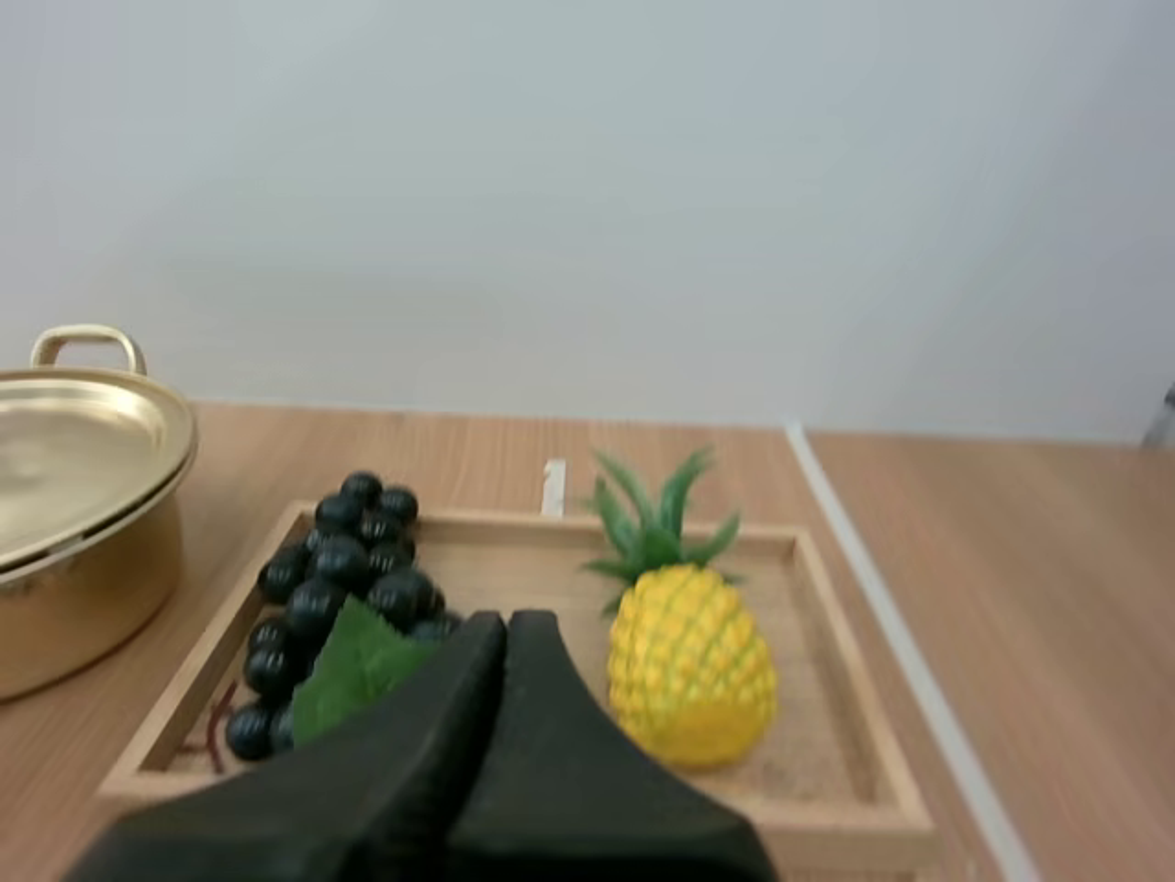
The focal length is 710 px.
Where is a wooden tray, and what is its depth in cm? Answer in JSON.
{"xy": [827, 789], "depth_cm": 24.9}
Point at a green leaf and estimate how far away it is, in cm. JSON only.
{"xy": [364, 660], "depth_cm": 22.4}
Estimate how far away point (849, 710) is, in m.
0.272
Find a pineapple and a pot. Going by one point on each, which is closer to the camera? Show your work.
Pineapple: at (691, 675), depth ≈ 22.6 cm
Pot: at (96, 441), depth ≈ 30.2 cm
Compare the depths: 22.6 < 30.2
Closer to the camera: pineapple
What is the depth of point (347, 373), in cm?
48.4
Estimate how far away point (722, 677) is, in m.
0.227
